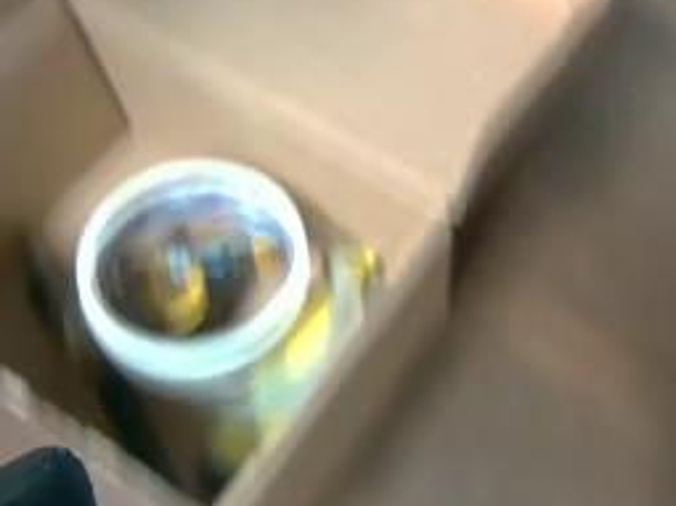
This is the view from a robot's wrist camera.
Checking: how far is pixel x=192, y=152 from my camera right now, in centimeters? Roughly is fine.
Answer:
43
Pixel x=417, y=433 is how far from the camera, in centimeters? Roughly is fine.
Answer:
38
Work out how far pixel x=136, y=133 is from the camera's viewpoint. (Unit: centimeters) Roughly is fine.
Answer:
44
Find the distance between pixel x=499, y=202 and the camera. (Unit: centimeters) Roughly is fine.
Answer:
42
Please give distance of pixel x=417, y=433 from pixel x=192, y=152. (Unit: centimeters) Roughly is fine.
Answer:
17
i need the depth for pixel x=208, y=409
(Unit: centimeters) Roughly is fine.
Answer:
39
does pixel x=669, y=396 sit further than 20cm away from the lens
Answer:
Yes
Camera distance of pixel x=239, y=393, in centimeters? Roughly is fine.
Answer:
36
